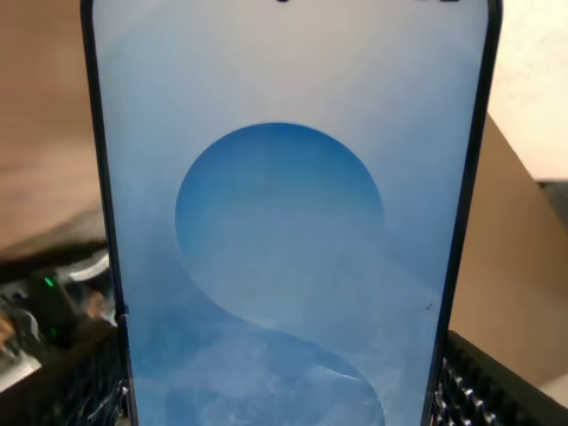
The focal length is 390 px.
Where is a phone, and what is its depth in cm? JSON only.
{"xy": [288, 111], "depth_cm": 7.4}
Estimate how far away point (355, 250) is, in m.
0.081
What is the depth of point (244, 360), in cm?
9.1
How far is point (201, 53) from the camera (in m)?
0.072
